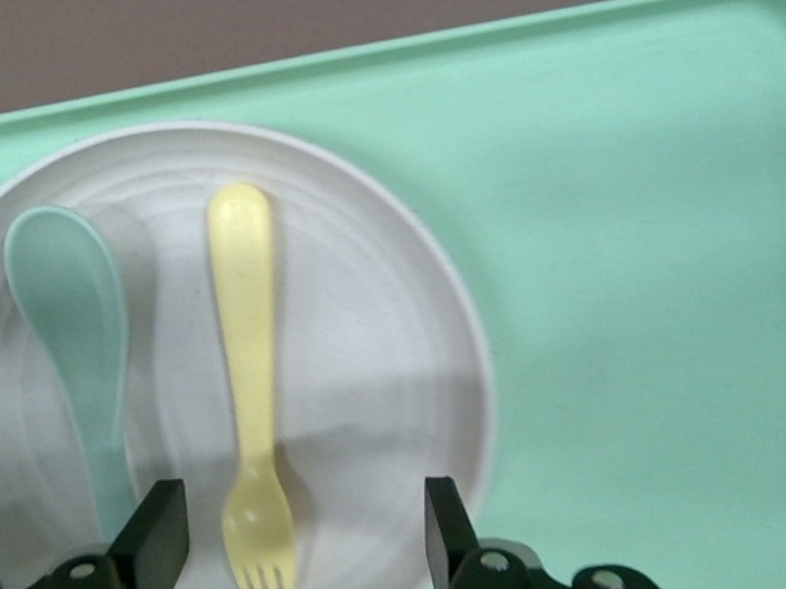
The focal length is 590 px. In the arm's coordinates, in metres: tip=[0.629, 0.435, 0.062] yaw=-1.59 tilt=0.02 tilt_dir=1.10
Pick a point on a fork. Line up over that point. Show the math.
Fork: pixel (257, 519)
Going straight down, the gripper lands at: (316, 428)
Gap right in the image: about -0.021 m
Gap up in the image: about -0.029 m
Image right, in the arm's axes = (cos(yaw), sin(yaw)) = (cos(-1.59), sin(-1.59)) = (-0.019, -1.000)
Image up, in the arm's axes = (-sin(yaw), cos(yaw)) = (1.000, -0.019)
Move = gap right * image right + gap up * image up = -0.021 * (-0.019, -1.000) + (-0.029) * (1.000, -0.019) = (-0.029, 0.022) m
Goal = tip + move = (0.629, 0.435) + (-0.029, 0.022) = (0.600, 0.457) m
Distance to move = sqrt((-0.029)^2 + 0.022^2) = 0.036 m
Lined up to begin with (within 0.02 m)? 0.036 >= 0.02, so no
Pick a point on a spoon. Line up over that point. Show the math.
Spoon: pixel (60, 267)
Going straight down, the gripper lands at: (316, 428)
Gap right in the image: about -0.091 m
Gap up in the image: about 0.061 m
Image right, in the arm's axes = (cos(yaw), sin(yaw)) = (cos(-1.59), sin(-1.59)) = (-0.019, -1.000)
Image up, in the arm's axes = (-sin(yaw), cos(yaw)) = (1.000, -0.019)
Move = gap right * image right + gap up * image up = -0.091 * (-0.019, -1.000) + 0.061 * (1.000, -0.019) = (0.063, 0.090) m
Goal = tip + move = (0.629, 0.435) + (0.063, 0.090) = (0.692, 0.525) m
Distance to move = sqrt(0.063^2 + 0.090^2) = 0.110 m
Lined up to begin with (within 0.02 m)? 0.110 >= 0.02, so no
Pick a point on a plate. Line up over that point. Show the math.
Plate: pixel (382, 359)
Going straight down, the gripper lands at: (316, 428)
Gap right in the image: about 0.025 m
Gap up in the image: about 0.025 m
Image right, in the arm's axes = (cos(yaw), sin(yaw)) = (cos(-1.59), sin(-1.59)) = (-0.019, -1.000)
Image up, in the arm's axes = (-sin(yaw), cos(yaw)) = (1.000, -0.019)
Move = gap right * image right + gap up * image up = 0.025 * (-0.019, -1.000) + 0.025 * (1.000, -0.019) = (0.025, -0.025) m
Goal = tip + move = (0.629, 0.435) + (0.025, -0.025) = (0.654, 0.410) m
Distance to move = sqrt(0.025^2 + (-0.025)^2) = 0.035 m
Lined up to begin with (within 0.02 m)? 0.035 >= 0.02, so no
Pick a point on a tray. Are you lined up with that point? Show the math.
Tray: pixel (612, 160)
Going straight down, the gripper lands at: (316, 428)
Gap right in the image: about 0.109 m
Gap up in the image: about 0.098 m
Image right, in the arm's axes = (cos(yaw), sin(yaw)) = (cos(-1.59), sin(-1.59)) = (-0.019, -1.000)
Image up, in the arm's axes = (-sin(yaw), cos(yaw)) = (1.000, -0.019)
Move = gap right * image right + gap up * image up = 0.109 * (-0.019, -1.000) + 0.098 * (1.000, -0.019) = (0.096, -0.111) m
Goal = tip + move = (0.629, 0.435) + (0.096, -0.111) = (0.725, 0.324) m
Distance to move = sqrt(0.096^2 + (-0.111)^2) = 0.147 m
Lined up (within 0.02 m)? 0.147 >= 0.02, so no
